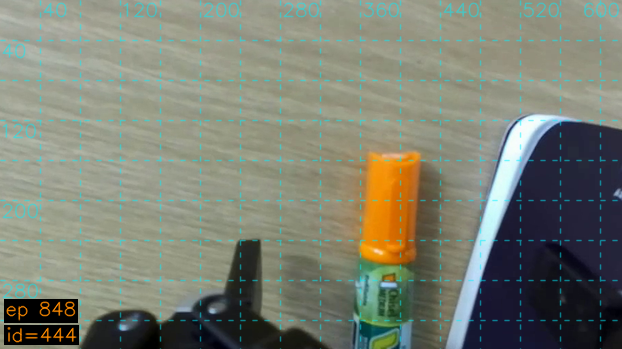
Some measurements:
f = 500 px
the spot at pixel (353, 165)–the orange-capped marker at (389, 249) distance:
32 mm
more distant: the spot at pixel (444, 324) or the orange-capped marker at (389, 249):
the spot at pixel (444, 324)
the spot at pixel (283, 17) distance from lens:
159 mm
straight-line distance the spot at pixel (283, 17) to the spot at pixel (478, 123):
77 mm
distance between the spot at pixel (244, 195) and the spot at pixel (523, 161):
96 mm
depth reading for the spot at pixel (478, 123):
178 mm
